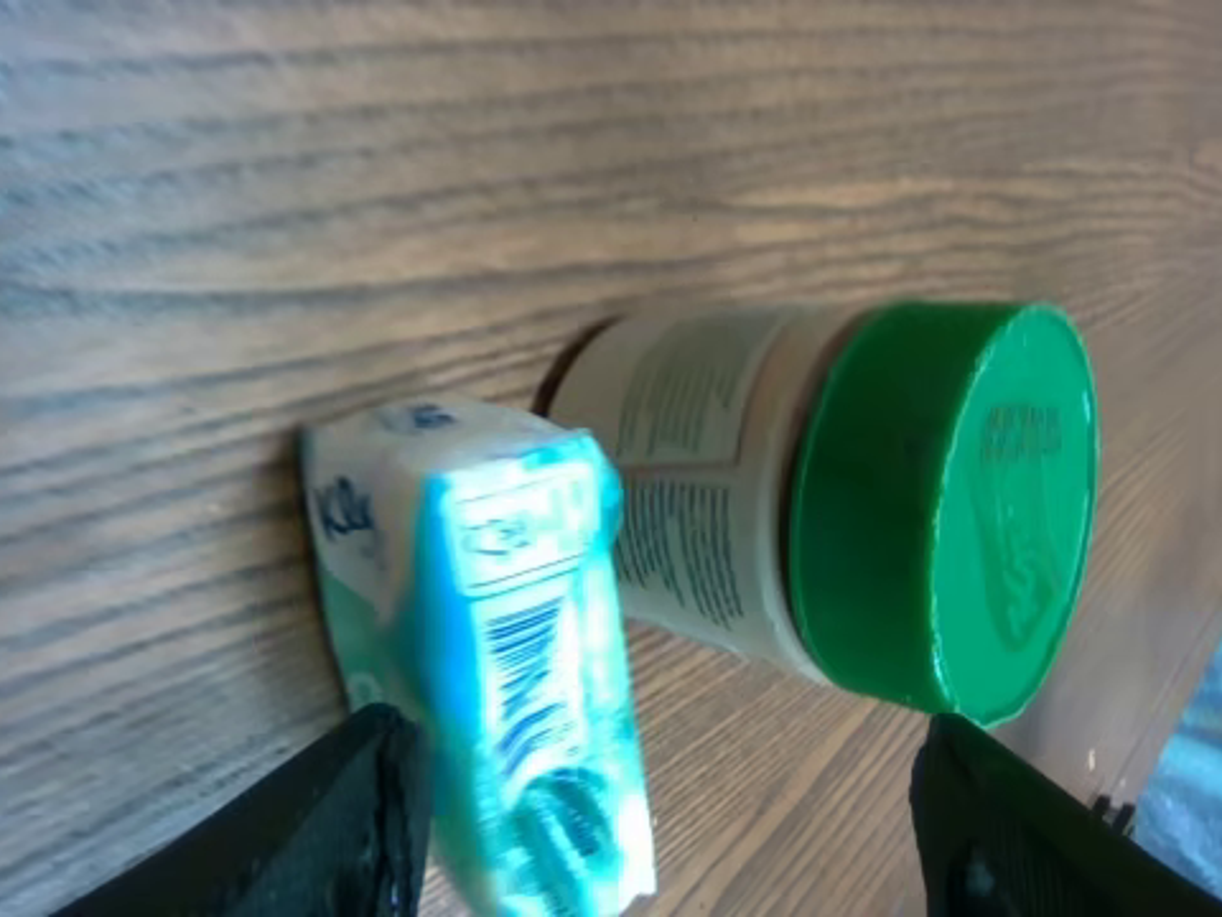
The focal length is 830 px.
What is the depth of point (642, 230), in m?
0.178
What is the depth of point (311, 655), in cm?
13.5
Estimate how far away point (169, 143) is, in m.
0.113
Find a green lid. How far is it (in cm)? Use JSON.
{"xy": [950, 447], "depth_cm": 10.6}
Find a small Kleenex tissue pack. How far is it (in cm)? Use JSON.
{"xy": [464, 495], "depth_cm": 9.6}
